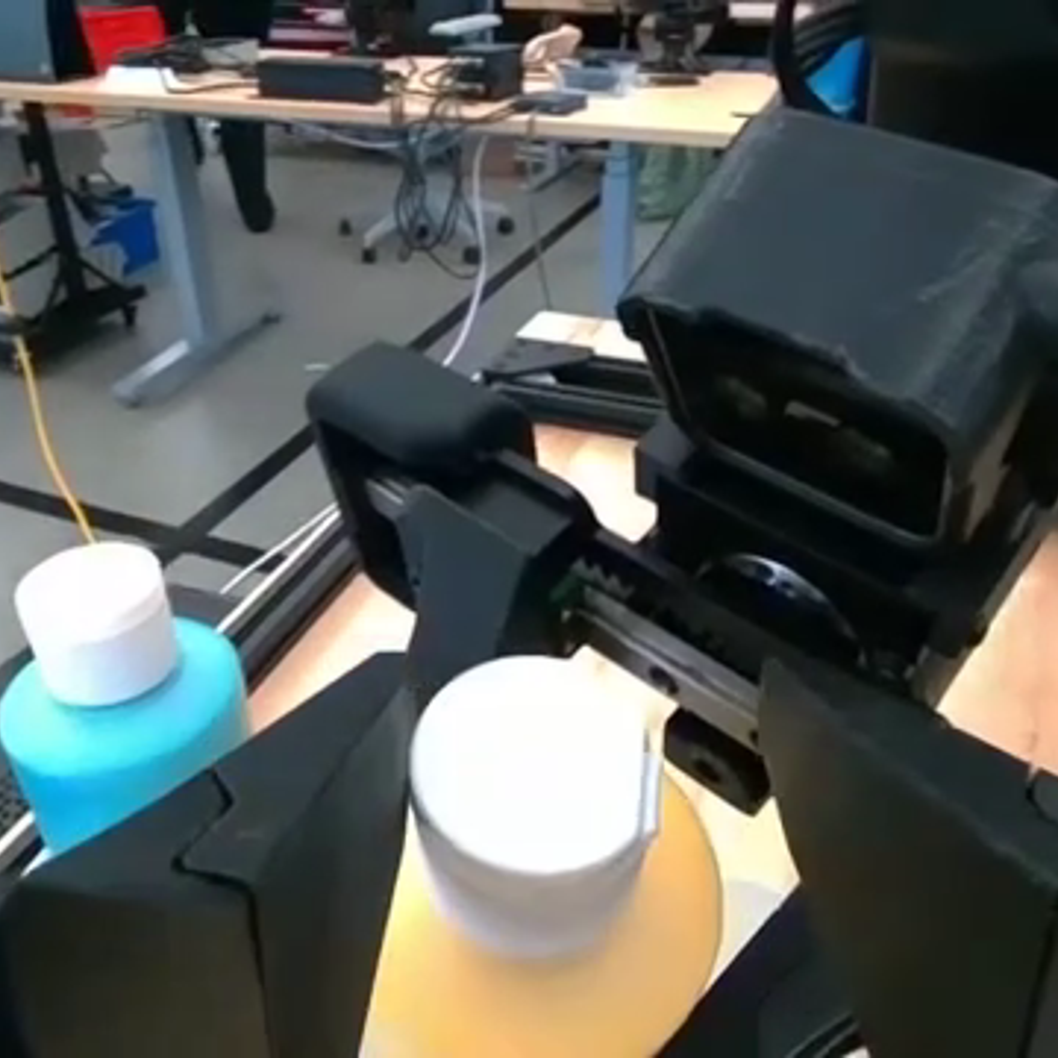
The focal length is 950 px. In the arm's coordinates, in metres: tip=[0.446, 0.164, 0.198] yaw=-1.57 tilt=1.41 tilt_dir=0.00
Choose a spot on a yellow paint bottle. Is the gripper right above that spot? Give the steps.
Yellow paint bottle: at (530, 886)
Going straight down, the gripper lands at: (595, 703)
Error right in the picture ≈ -0.008 m
Error up in the picture ≈ -0.021 m
Picture right, in the arm's axes = (cos(yaw), sin(yaw)) = (cos(-1.57), sin(-1.57)) = (0.001, -1.000)
Picture up, in the arm's axes = (-sin(yaw), cos(yaw)) = (1.000, 0.001)
Move = error right · picture right + error up · picture up = -0.008 · (0.001, -1.000) + (-0.021) · (1.000, 0.001) = (-0.021, 0.008) m
Goal = tip + move = (0.446, 0.164) + (-0.021, 0.008) = (0.425, 0.172) m
Length of the move = √((-0.021)² + 0.008²) = 0.022 m
Lined up (within 0.02 m)? 0.022 ≥ 0.02, so no
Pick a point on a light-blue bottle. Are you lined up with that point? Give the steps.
Light-blue bottle: at (121, 706)
Going straight down, the gripper lands at: (595, 703)
Error right in the picture ≈ -0.089 m
Error up in the picture ≈ 0.064 m
Picture right, in the arm's axes = (cos(yaw), sin(yaw)) = (cos(-1.57), sin(-1.57)) = (0.001, -1.000)
Picture up, in the arm's axes = (-sin(yaw), cos(yaw)) = (1.000, 0.001)
Move = error right · picture right + error up · picture up = -0.089 · (0.001, -1.000) + 0.064 · (1.000, 0.001) = (0.064, 0.089) m
Goal = tip + move = (0.446, 0.164) + (0.064, 0.089) = (0.510, 0.253) m
Length of the move = √(0.064² + 0.089²) = 0.110 m
Lined up (within 0.02 m)? 0.110 ≥ 0.02, so no
